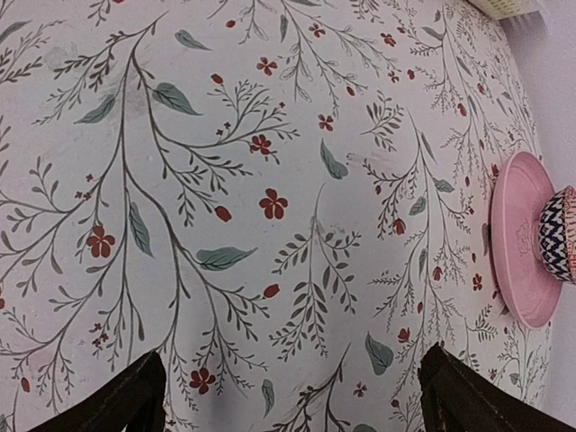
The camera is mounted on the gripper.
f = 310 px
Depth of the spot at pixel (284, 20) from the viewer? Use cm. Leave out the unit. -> 19.9
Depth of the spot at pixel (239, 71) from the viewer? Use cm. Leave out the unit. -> 17.7
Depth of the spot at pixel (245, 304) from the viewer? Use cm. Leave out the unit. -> 15.7
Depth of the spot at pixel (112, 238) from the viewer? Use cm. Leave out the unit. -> 13.5
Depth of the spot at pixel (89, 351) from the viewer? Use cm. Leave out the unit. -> 12.1
